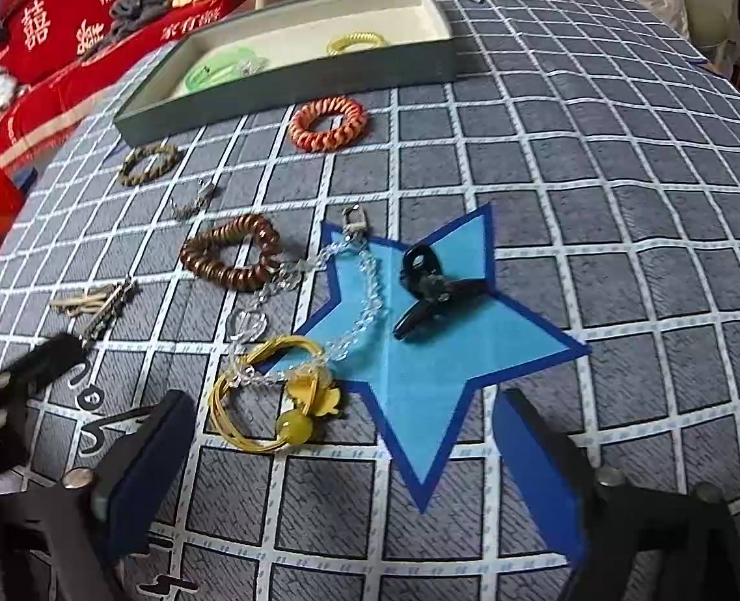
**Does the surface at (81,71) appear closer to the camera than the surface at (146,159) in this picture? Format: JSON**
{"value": false}

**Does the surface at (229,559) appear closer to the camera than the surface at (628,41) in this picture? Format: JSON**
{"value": true}

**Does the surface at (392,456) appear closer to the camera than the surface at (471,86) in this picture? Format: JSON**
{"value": true}

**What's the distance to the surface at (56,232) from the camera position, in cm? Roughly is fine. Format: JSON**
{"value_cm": 26}

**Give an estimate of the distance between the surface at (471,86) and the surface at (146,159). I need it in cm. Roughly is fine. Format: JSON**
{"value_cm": 26}

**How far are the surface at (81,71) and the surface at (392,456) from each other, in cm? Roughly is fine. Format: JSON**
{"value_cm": 154}

